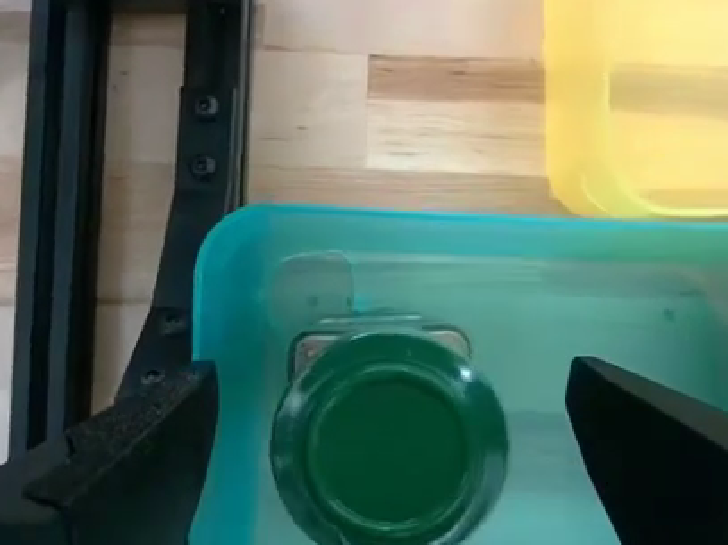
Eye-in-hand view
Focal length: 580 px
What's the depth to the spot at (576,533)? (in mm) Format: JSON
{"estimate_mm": 217}
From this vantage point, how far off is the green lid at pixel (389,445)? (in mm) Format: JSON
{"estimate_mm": 107}
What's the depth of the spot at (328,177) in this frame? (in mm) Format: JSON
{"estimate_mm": 221}
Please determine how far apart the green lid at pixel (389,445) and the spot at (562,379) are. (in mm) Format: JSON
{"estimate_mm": 130}
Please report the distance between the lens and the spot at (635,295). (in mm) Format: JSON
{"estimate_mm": 218}
